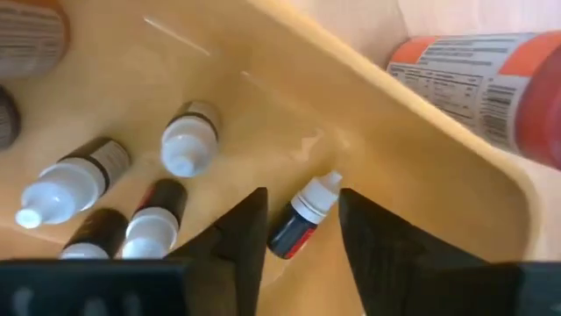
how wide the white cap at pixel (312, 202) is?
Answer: About 0.015 metres.
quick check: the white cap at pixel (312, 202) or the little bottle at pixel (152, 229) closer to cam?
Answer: It's the little bottle.
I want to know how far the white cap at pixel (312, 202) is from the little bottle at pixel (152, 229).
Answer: roughly 0.067 metres
